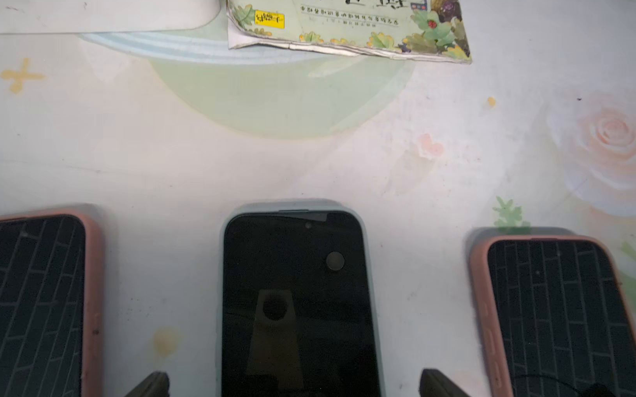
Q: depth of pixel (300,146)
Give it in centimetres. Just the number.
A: 15.7
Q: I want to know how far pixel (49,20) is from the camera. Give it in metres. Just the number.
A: 0.150
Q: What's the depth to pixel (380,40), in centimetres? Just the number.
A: 19.0
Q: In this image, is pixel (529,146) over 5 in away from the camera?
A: yes
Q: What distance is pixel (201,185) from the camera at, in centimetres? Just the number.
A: 13.8
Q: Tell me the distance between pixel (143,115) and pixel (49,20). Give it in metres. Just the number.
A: 0.078
